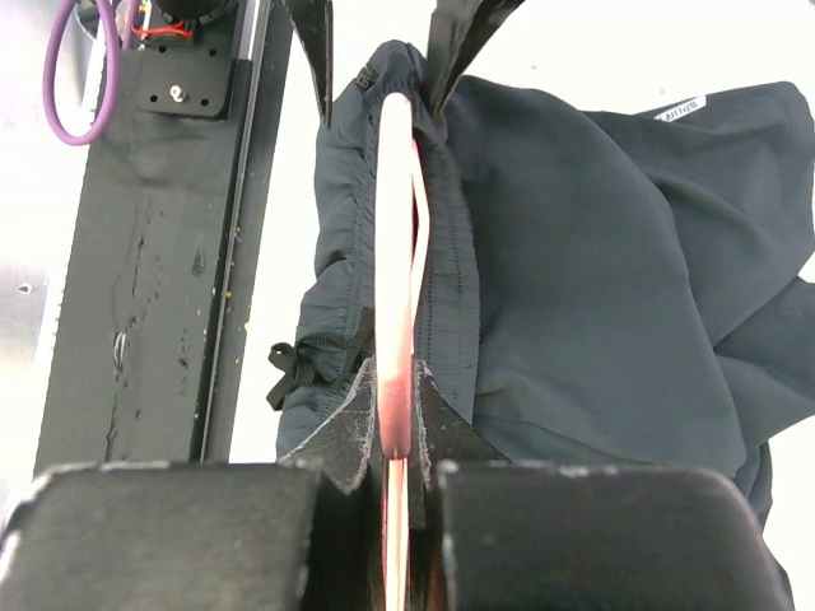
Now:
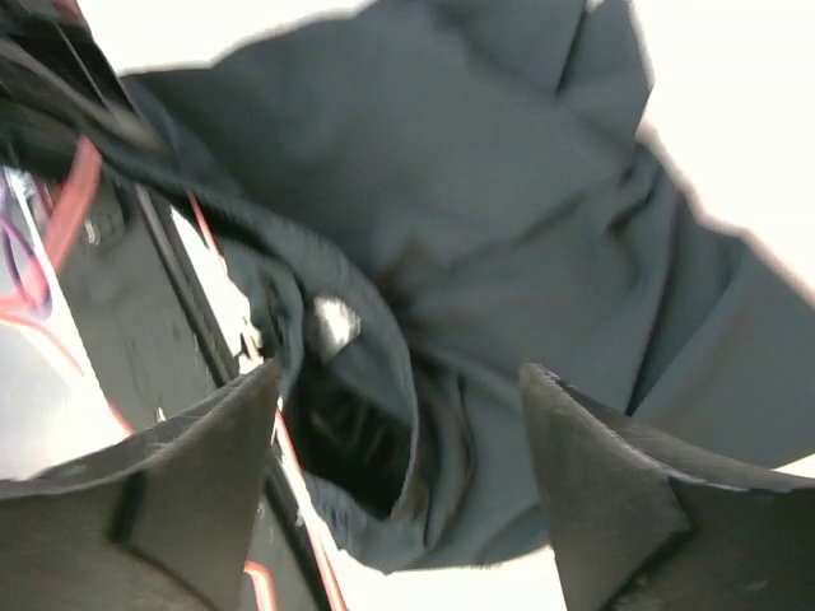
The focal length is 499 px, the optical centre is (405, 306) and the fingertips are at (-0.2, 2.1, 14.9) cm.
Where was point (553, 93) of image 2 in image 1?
[714, 343]
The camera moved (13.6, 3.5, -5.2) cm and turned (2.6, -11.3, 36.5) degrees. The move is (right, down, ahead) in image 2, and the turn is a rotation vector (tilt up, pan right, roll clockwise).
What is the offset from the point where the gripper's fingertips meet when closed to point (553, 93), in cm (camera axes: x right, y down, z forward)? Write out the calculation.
Match in image 1: (714, 343)
Lens distortion: small
Corrected for the turn = (714, 343) rotated by (-2.6, 11.3, -36.5) degrees = (823, 118)
Shift in x = 823 − 553 = 270 px
Pixels from centre = 823 − 405 = 418 px
Depth = (focal length × move right − pixels from centre × move ahead) / shift = (499 × 13.6 − 418 × (-5.2)) / 270 = (6786.4 − (-2173.6)) / 270 = 8960 / 270 = 33.2 cm
Right of the camera = (x − centre x) × depth / focal length = (553 − 405) × 33.2 / 499 = 9.8 cm
Down from the camera = (y − centre y) × depth / focal length = (93 − 306) × 33.2 / 499 = -14.2 cm
Offset = (right, down, depth) − fingertips = (9.8, -14.2, 33.2) − (-0.2, 2.1, 14.9) = (10.0, -16.3, 18.3) cm
Between the fingers? no
